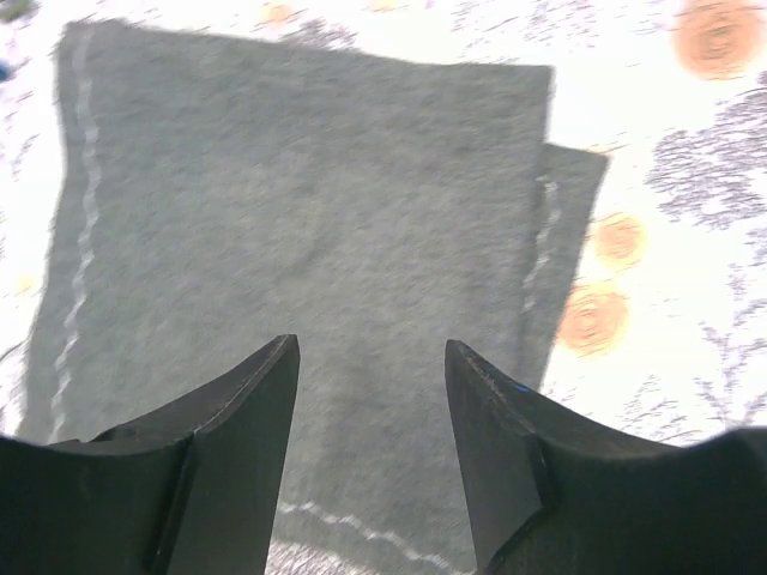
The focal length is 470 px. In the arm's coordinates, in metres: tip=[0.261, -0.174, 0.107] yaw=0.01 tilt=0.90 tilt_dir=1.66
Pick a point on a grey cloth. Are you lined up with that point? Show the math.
Grey cloth: pixel (342, 200)
Going straight down, the gripper lands at: (389, 330)
Offset right in the picture ≈ -0.024 m
Offset up in the picture ≈ 0.066 m
Picture right, in the arm's axes = (cos(yaw), sin(yaw)) = (cos(0.01), sin(0.01)) = (1.000, 0.010)
Picture up, in the arm's axes = (-sin(yaw), cos(yaw)) = (-0.010, 1.000)
Move = offset right × picture right + offset up × picture up = -0.024 × (1.000, 0.010) + 0.066 × (-0.010, 1.000) = (-0.025, 0.066) m
New position = tip + move = (0.261, -0.174) + (-0.025, 0.066) = (0.236, -0.108) m
Distance to move = √((-0.025)² + 0.066²) = 0.071 m
Lined up (within 0.02 m)? 0.071 ≥ 0.02, so no
